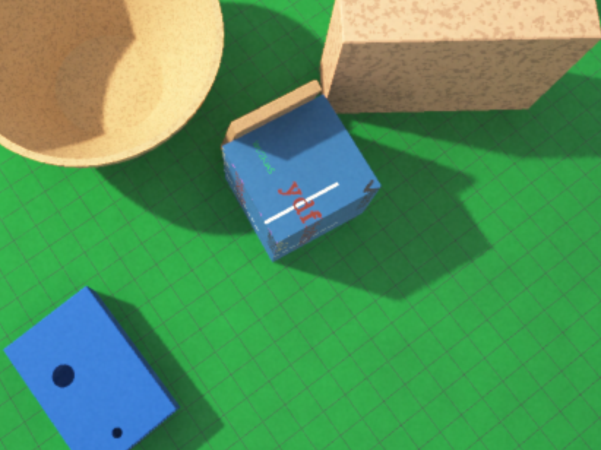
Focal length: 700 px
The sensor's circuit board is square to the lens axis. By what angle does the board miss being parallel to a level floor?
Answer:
about 13°
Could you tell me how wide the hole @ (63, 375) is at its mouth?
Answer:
about 0.012m
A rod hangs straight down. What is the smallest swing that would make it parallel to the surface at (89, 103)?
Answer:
about 90°
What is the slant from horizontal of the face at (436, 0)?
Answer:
about 0°
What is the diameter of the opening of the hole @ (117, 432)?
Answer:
about 0.006m
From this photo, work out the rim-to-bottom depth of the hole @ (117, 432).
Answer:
about 0.008m
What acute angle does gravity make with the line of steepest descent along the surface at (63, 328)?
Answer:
about 90°
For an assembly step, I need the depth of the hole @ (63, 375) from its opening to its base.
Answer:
about 0.012m
